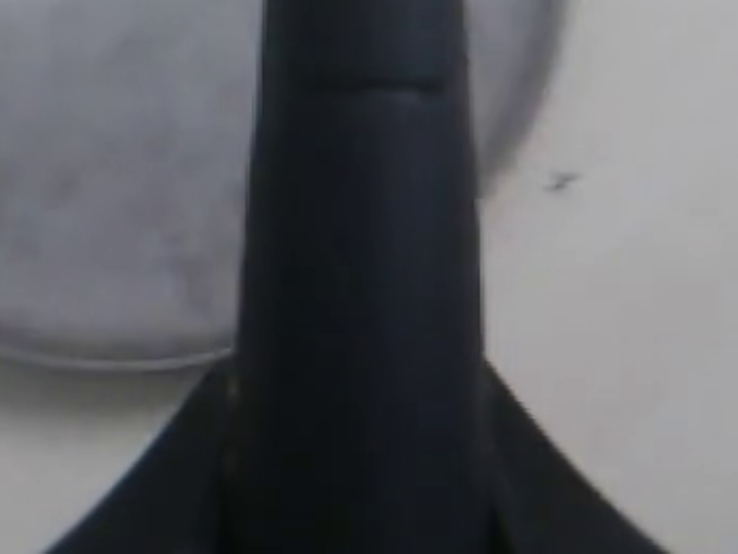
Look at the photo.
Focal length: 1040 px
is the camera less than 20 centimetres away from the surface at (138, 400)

No.

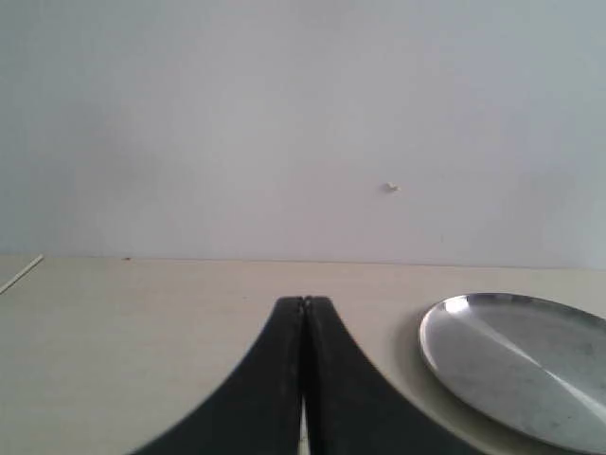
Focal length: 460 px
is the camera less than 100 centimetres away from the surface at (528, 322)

Yes.

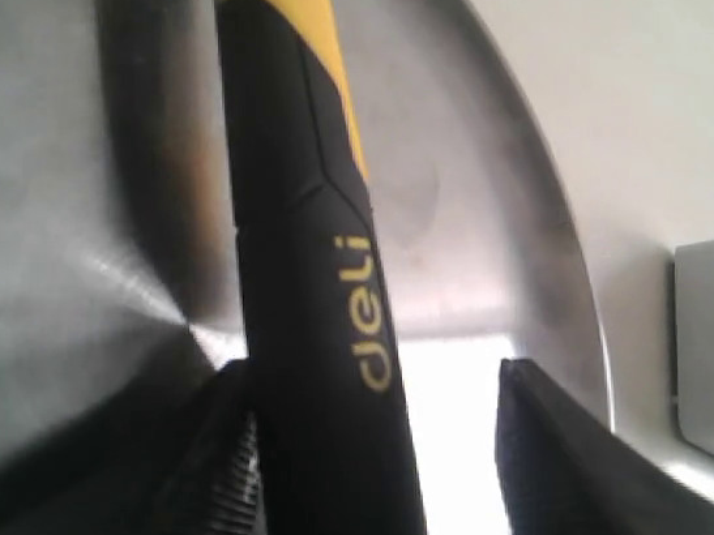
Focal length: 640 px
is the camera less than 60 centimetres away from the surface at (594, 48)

Yes.

